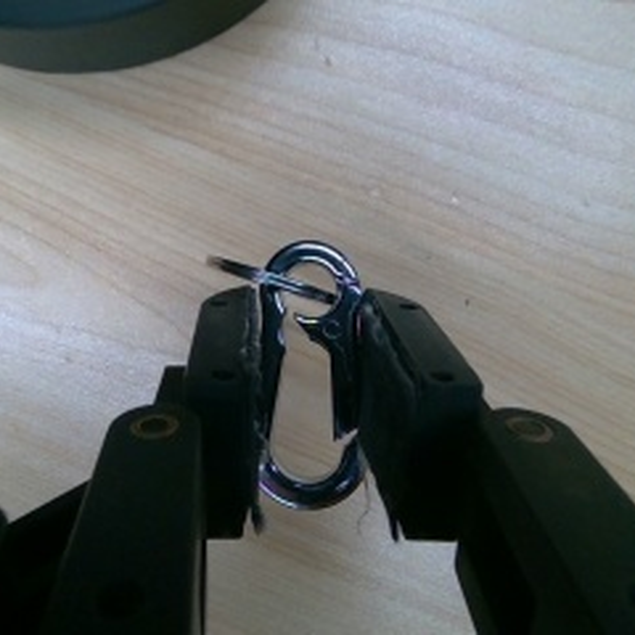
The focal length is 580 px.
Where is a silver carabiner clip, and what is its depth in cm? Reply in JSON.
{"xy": [329, 329], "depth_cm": 11.5}
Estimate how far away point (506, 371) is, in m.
0.149
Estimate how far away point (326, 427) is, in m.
0.152
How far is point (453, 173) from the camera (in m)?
0.144
